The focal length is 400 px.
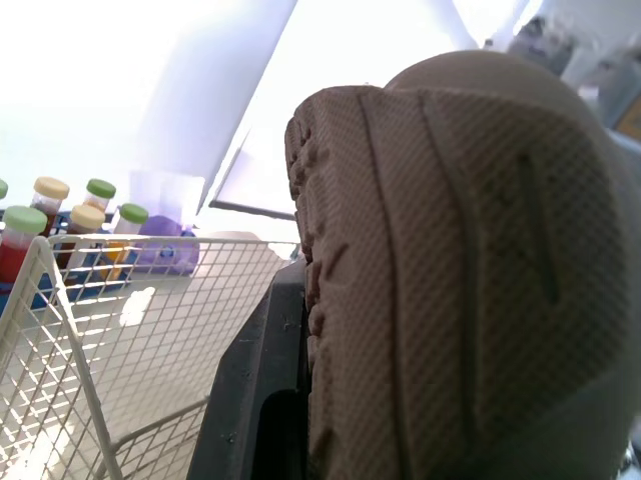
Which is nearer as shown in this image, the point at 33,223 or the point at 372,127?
the point at 372,127

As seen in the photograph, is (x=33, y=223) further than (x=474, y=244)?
Yes

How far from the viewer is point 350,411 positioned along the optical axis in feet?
0.217

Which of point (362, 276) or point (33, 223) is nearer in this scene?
point (362, 276)

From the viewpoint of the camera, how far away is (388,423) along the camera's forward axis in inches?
2.45

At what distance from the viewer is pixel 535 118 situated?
63 mm

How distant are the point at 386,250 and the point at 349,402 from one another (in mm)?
27

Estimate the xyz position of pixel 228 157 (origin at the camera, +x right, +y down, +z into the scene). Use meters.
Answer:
(-0.258, -0.228, 1.108)

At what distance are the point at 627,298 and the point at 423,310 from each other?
0.103 feet

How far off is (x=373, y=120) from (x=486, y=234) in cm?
2.7

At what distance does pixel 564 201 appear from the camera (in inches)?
2.37

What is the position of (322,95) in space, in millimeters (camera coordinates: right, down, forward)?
(0, -26, 71)

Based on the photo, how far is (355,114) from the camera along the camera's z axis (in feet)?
0.226

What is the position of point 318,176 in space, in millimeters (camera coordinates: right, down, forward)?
(0, -11, 73)

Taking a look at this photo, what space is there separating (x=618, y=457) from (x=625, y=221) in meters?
0.040

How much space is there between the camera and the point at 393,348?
0.063 m

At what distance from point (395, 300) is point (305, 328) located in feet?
0.060

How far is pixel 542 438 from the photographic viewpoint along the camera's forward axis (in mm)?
59

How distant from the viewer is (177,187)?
0.641 m

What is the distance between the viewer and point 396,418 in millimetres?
62

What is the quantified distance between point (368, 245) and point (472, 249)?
17mm
